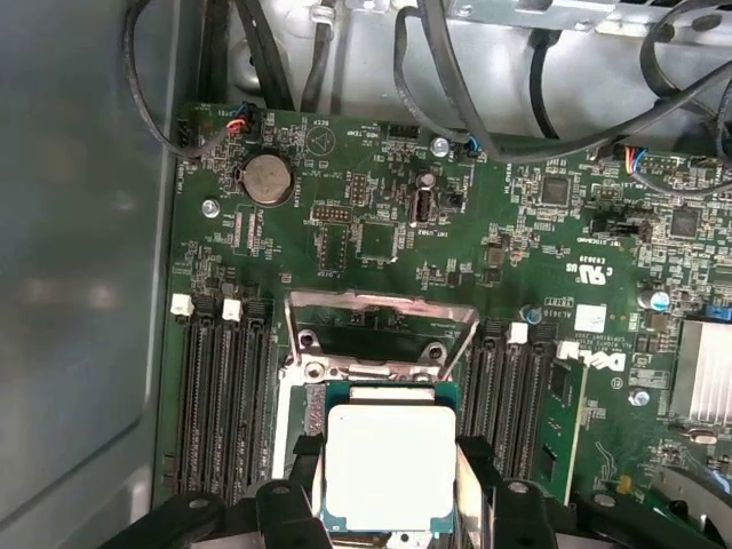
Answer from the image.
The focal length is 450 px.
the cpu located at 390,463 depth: 15 cm.
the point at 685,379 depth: 19 cm.
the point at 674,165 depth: 20 cm.
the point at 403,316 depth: 20 cm.
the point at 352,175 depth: 20 cm.
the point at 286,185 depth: 19 cm.
